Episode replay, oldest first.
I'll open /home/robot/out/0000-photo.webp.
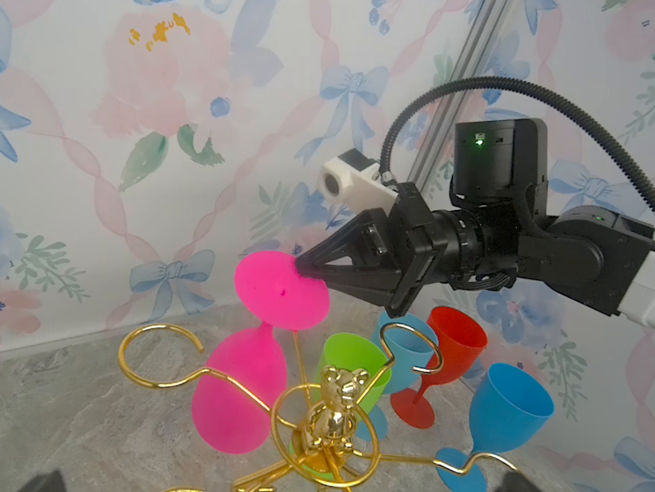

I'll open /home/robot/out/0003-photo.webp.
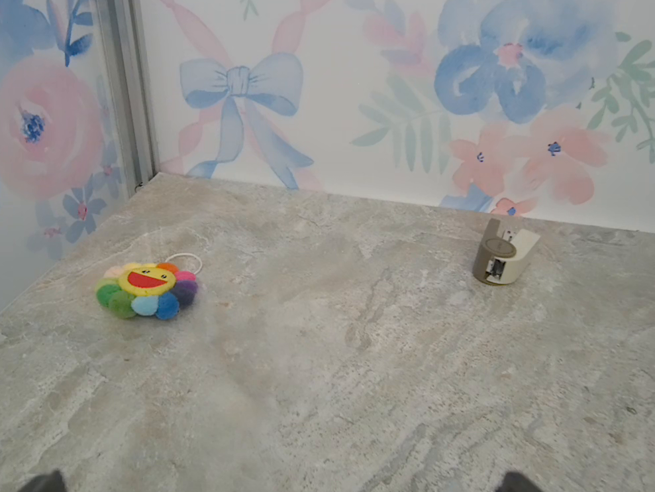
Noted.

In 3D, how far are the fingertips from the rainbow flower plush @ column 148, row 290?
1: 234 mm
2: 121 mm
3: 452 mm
1
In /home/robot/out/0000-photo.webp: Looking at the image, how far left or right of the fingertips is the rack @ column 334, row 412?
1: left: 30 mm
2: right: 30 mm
2
